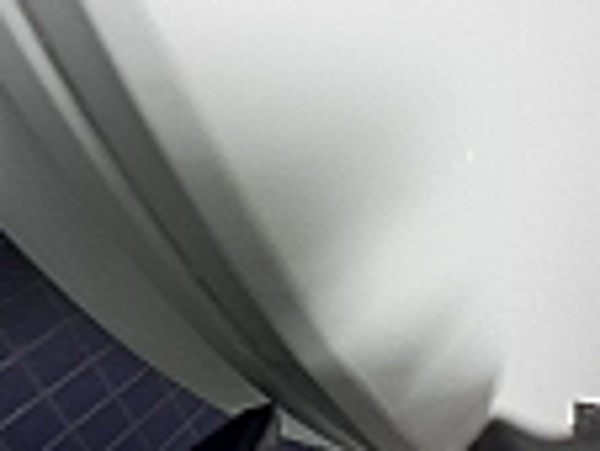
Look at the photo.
How much farther from the viewer is the spot at pixel (140,443) than the spot at pixel (23,321)? -> Depth difference is 87 mm.
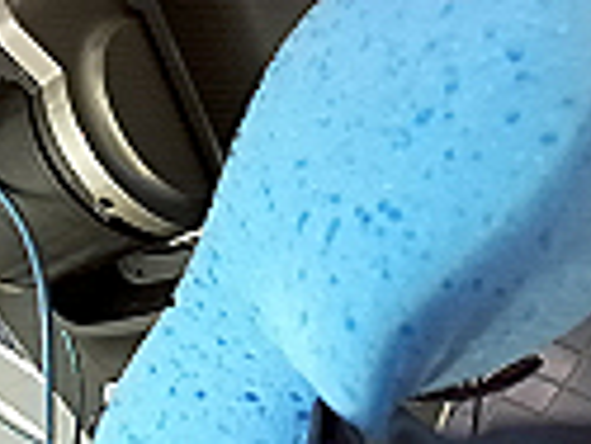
How much farther from the viewer is the spot at pixel (262,21) than the spot at pixel (111,205)? -> Depth difference is 31 mm.
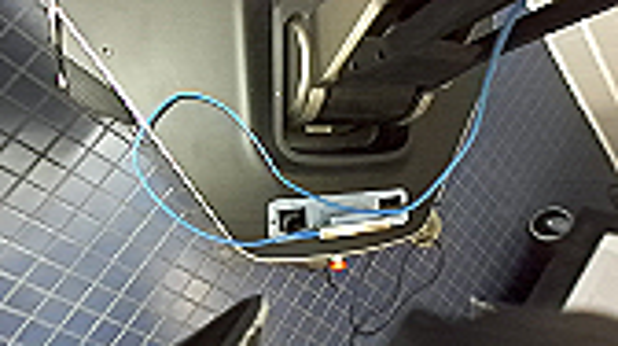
How much farther from the viewer is the spot at pixel (575,90) than the spot at pixel (27,329)? -> Depth difference is 559 mm.
